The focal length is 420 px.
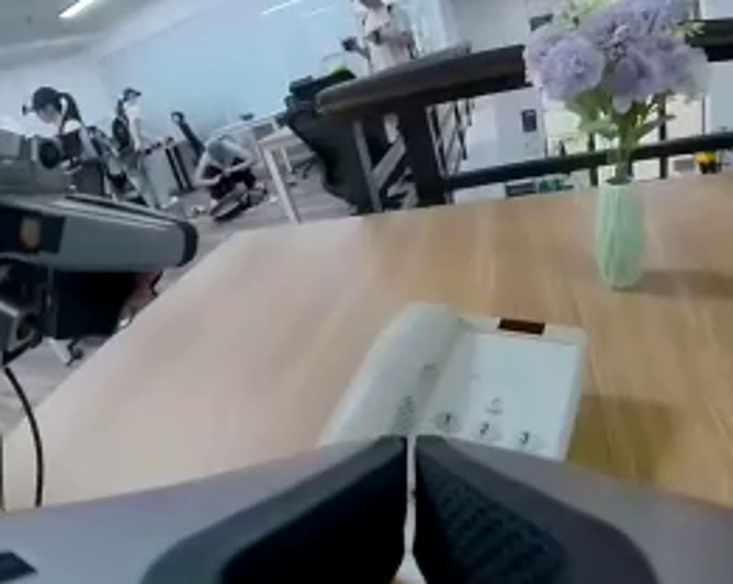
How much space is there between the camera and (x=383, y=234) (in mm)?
753

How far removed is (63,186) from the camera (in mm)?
242

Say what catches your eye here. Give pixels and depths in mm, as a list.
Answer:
- telephone (464,380): 322 mm

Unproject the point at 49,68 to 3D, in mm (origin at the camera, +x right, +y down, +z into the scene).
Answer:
(-4280, -2765, 4480)

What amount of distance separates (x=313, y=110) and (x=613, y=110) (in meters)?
1.929

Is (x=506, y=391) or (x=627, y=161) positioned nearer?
(x=506, y=391)

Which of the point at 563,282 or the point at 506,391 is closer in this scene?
the point at 506,391

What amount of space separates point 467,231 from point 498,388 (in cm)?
40.9

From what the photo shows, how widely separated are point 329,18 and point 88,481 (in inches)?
208.73

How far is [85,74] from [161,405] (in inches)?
259.96

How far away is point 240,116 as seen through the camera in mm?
5068

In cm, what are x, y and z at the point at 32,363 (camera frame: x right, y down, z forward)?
(-220.8, 53.0, 248.3)

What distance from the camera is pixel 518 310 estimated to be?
466mm

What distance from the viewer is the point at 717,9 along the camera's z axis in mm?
3863

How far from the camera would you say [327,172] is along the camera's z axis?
2.377m

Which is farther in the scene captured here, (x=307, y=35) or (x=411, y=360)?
(x=307, y=35)

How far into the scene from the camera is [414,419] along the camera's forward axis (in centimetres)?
31.3

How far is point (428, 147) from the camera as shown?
0.820m
